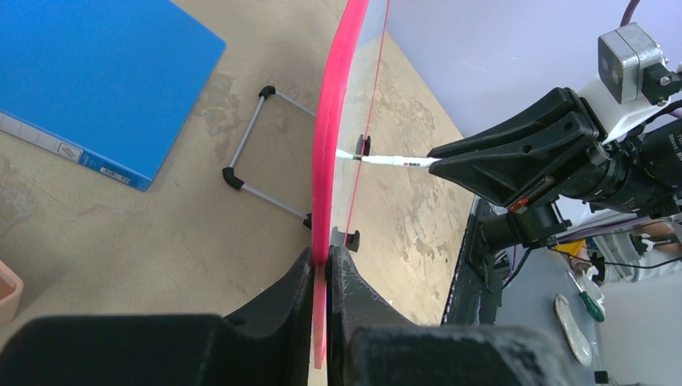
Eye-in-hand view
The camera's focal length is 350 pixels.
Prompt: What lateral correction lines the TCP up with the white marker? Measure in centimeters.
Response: 8.1 centimeters right

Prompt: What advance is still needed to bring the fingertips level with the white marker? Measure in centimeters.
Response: 15.8 centimeters

